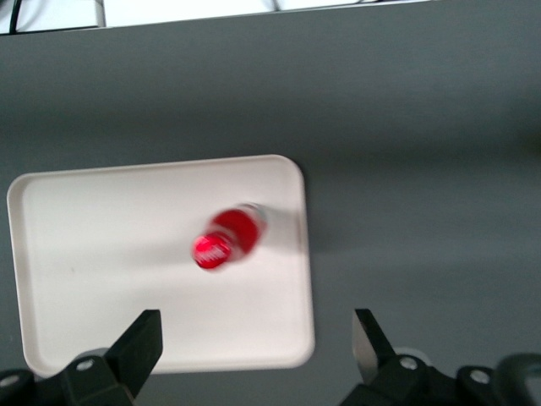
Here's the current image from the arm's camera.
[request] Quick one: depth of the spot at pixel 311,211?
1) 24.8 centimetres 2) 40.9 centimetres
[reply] 2
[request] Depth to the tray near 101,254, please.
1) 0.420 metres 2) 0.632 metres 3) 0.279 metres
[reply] 1
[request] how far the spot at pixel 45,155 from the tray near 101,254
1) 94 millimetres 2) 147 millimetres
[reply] 2
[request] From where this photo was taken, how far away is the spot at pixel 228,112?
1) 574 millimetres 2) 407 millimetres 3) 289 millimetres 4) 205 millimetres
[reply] 2
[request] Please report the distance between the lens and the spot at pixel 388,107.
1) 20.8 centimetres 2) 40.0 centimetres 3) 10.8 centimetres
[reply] 2
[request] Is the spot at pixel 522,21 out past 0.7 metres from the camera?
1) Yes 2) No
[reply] 2
